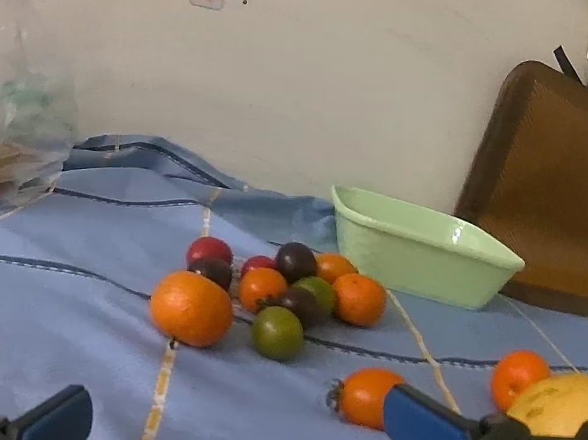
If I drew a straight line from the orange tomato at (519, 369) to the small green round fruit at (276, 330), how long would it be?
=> 14.0 centimetres
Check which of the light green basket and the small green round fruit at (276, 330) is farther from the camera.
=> The light green basket
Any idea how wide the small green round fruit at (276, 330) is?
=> 2.6 centimetres
